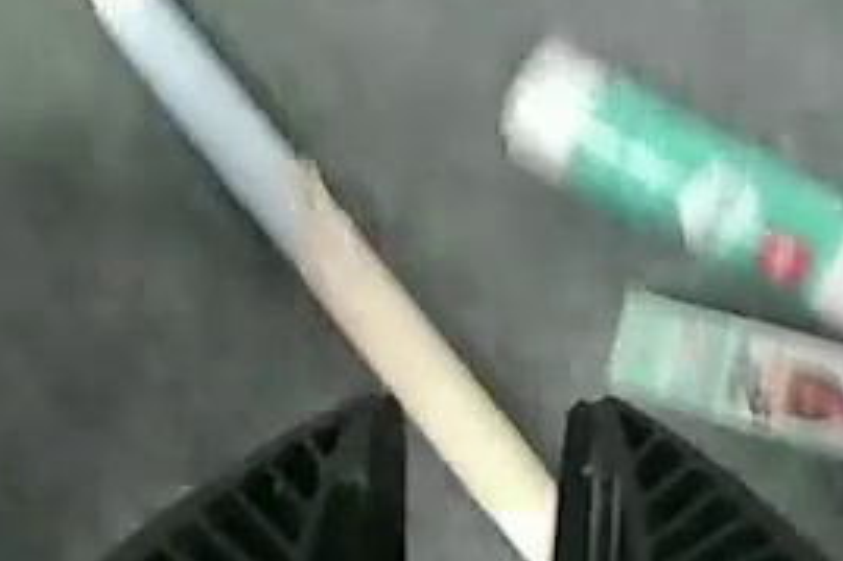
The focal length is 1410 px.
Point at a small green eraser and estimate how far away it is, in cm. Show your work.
Location: (800, 387)
Opposite edges: (788, 439), (816, 336)
Apparent size = √((816 − 788)² + (439 − 336)²) = 107 px
Real size ≈ 1.7 cm
Distance = focal length × real size / apparent size = 1410 × 1.7 / 107 = 22.4 cm
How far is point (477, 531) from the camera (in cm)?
23.1
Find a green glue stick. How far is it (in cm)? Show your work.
Location: (731, 202)
Opposite edges: (706, 260), (763, 149)
Apparent size = √((763 − 706)² + (260 − 149)²) = 125 px
Real size ≈ 2.1 cm
Distance = focal length × real size / apparent size = 1410 × 2.1 / 125 = 23.7 cm
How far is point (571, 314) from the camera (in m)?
0.245
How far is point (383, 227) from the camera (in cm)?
25.1
